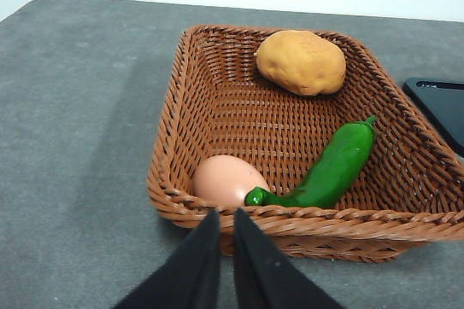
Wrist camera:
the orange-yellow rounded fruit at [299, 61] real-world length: 91 millimetres
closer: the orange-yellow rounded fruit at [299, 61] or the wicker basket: The wicker basket
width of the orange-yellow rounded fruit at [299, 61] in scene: 64 millimetres
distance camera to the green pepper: 268 millimetres
